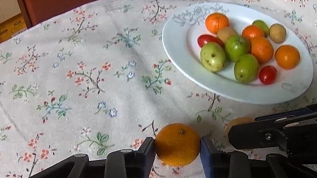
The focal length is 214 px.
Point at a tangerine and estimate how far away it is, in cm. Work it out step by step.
Location: (177, 144)
Edge pixels: (177, 123), (177, 166)
Size in the image = 166 - 123 = 43 px
Real size ~ 3.1 cm
Depth = focal length * real size / size in the image = 214 * 3.1 / 43 = 15.4 cm
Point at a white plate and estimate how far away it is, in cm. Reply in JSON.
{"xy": [235, 93], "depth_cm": 20.4}
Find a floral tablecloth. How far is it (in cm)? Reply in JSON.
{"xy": [64, 79], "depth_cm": 21.9}
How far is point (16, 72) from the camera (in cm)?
22.1
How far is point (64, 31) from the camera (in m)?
0.274
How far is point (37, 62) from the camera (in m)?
0.235
